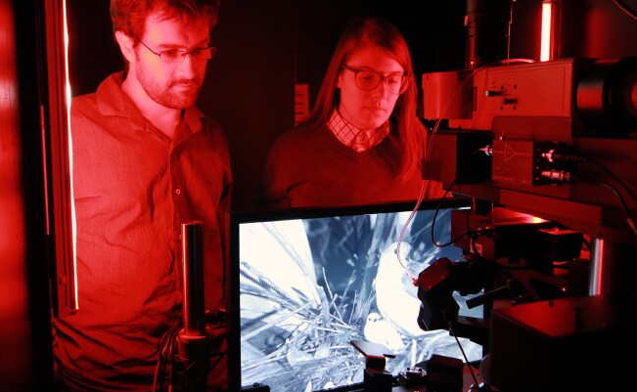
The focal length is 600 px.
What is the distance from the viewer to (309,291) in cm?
122

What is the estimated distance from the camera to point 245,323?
3.85 ft

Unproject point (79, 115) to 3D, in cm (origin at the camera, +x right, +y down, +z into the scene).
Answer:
(-56, -19, 141)

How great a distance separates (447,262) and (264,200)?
852mm

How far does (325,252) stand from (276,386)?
0.29 metres

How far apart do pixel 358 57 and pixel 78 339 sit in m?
1.03

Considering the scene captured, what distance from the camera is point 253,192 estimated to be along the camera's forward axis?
161cm

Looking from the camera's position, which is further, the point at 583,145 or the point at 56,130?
the point at 56,130

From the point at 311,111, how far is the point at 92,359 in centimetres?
84

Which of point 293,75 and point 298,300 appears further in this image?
point 293,75

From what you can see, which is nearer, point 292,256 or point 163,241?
point 292,256

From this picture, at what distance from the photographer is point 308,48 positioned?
1596 mm

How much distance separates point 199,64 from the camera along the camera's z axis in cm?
149

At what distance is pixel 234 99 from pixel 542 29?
2.87ft

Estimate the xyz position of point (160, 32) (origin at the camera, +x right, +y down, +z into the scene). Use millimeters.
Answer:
(-381, -396, 1451)

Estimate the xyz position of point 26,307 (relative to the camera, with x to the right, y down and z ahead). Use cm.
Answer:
(-54, 21, 112)

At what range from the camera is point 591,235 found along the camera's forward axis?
66 centimetres

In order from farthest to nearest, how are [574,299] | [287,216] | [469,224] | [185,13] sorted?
[185,13] → [287,216] → [469,224] → [574,299]

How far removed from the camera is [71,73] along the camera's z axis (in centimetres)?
139

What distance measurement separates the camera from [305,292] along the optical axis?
1.22m

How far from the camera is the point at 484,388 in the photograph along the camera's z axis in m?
0.83

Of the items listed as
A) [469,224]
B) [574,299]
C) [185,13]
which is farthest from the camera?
[185,13]

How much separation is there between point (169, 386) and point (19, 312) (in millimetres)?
415
